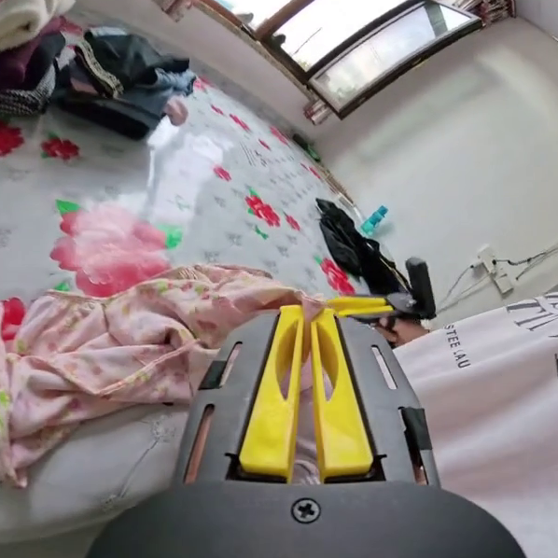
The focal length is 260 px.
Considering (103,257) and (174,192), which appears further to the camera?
(174,192)

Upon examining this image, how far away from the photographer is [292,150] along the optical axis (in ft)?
5.84

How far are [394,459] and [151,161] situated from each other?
2.309ft

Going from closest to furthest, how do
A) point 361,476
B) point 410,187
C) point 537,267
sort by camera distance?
point 361,476
point 537,267
point 410,187

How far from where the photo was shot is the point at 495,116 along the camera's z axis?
4.303ft

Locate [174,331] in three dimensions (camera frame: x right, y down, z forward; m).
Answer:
(-0.137, 0.065, 0.324)

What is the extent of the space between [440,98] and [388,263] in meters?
1.61

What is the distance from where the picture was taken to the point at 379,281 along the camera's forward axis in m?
1.16

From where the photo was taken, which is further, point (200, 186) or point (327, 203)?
point (327, 203)

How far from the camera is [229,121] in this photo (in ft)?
3.86

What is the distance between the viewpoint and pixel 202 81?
1.32 metres

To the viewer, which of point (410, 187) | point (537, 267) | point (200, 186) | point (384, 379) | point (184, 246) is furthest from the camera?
point (410, 187)

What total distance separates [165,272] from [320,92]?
2.12 m

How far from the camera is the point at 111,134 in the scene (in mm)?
516

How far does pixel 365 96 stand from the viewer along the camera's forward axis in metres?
1.61

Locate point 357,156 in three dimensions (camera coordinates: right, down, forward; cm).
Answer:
(63.7, -105.2, 203.4)

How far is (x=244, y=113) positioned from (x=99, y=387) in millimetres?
1732

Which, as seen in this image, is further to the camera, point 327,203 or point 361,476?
point 327,203

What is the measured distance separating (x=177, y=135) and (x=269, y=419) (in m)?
0.89

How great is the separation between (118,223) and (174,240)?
0.11m

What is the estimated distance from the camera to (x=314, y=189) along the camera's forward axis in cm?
152.7

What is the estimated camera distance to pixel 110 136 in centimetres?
51.2

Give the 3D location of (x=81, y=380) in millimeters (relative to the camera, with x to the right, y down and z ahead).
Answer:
(-209, 97, 219)
